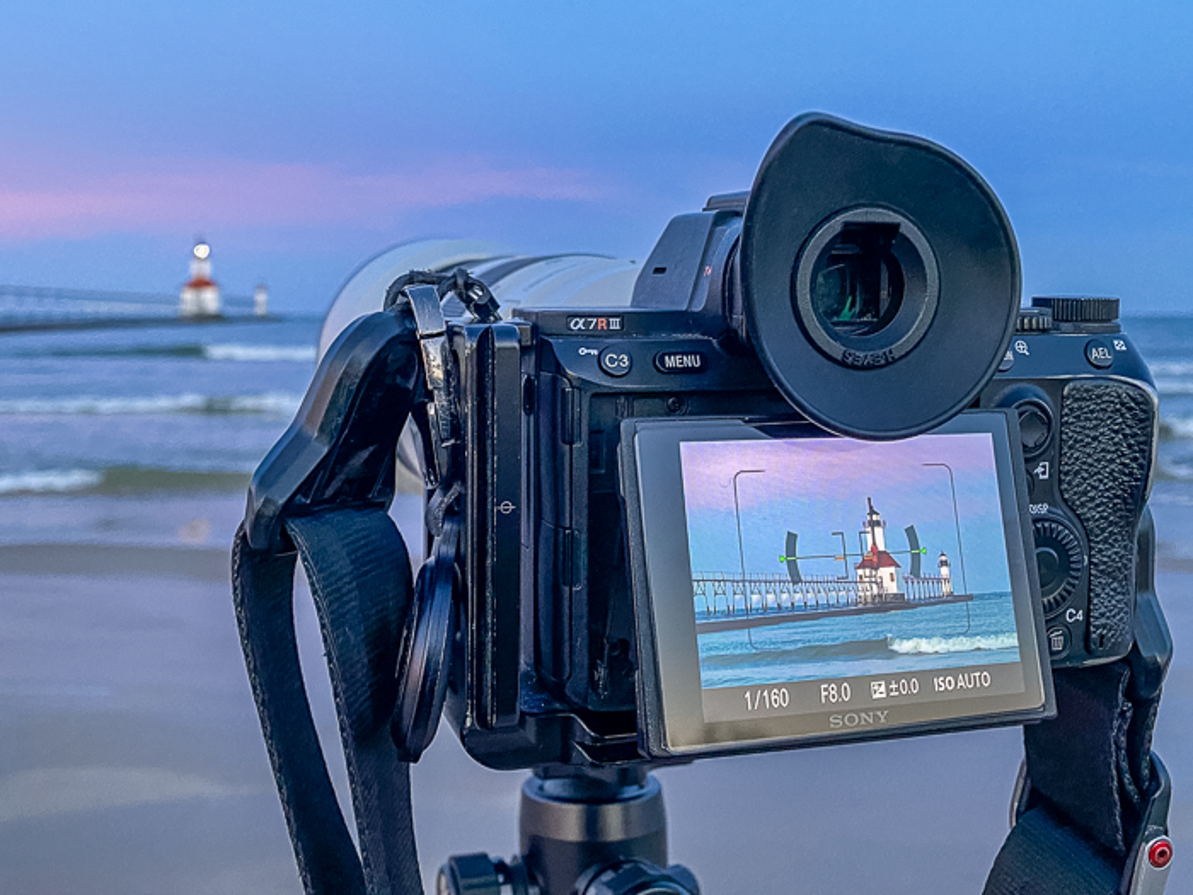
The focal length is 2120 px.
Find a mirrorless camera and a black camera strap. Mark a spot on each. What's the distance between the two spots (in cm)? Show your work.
Mirrorless camera: pixel (781, 469), depth ≈ 39.8 cm
Black camera strap: pixel (355, 583), depth ≈ 42.3 cm
Gap in the image plane ≈ 8.6 cm
Depth gap = 42.3 - 39.8 = 2.5 cm
Total distance = √(gap in the image plane² + depth gap²) = √(8.6² + 2.5²) = 9.0 cm
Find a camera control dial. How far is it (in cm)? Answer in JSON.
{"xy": [1057, 563], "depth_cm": 44.1}
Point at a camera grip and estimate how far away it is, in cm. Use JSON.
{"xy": [1108, 496], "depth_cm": 44.6}
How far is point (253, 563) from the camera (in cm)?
43.7
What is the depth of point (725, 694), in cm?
39.0
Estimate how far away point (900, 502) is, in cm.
40.5
